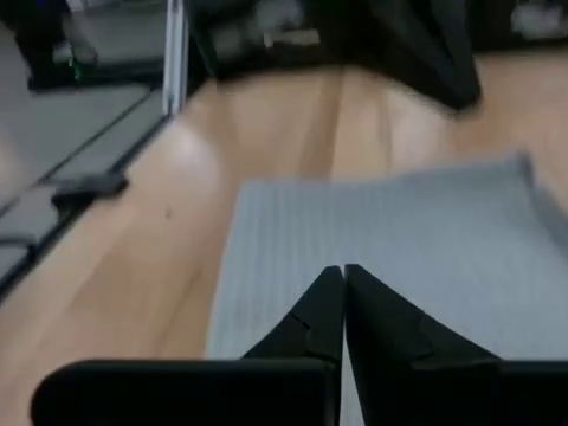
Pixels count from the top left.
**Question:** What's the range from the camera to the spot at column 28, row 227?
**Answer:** It's 11.6 in away.

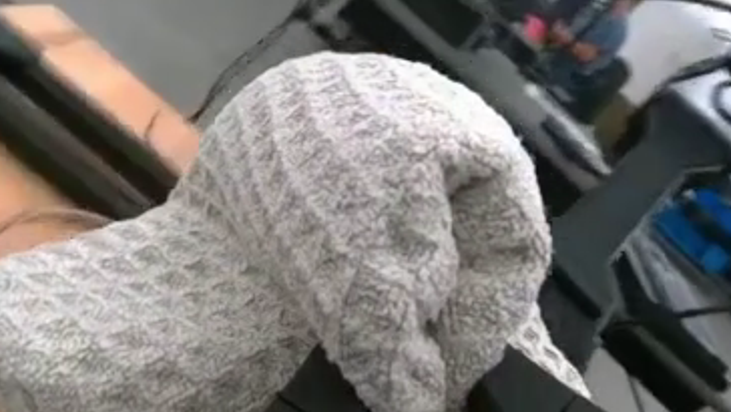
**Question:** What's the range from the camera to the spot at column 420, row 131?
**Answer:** It's 3.8 in away.

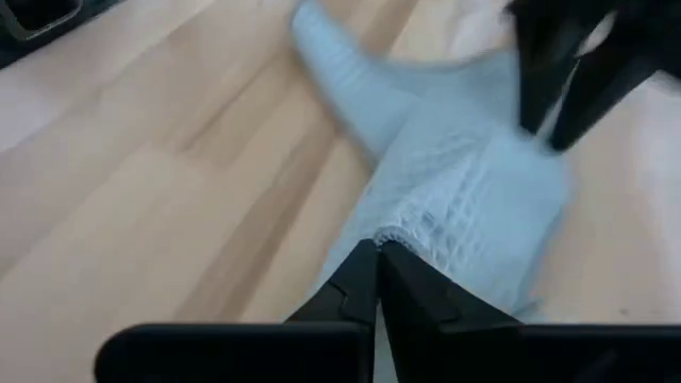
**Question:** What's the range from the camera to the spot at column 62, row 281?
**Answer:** It's 5.7 in away.

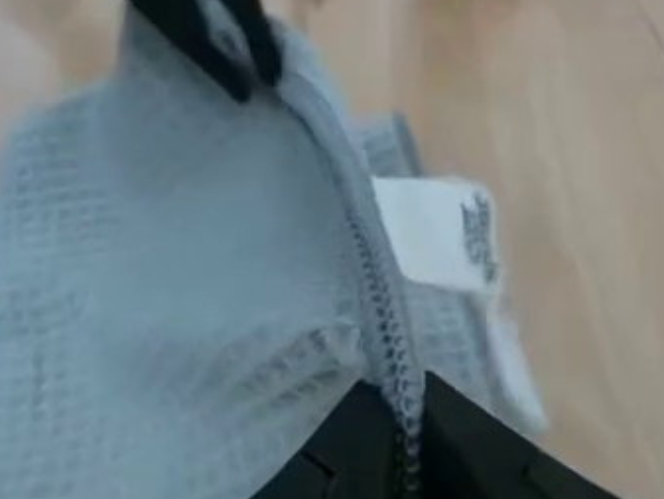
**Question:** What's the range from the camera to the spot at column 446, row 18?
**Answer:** It's 14.2 in away.

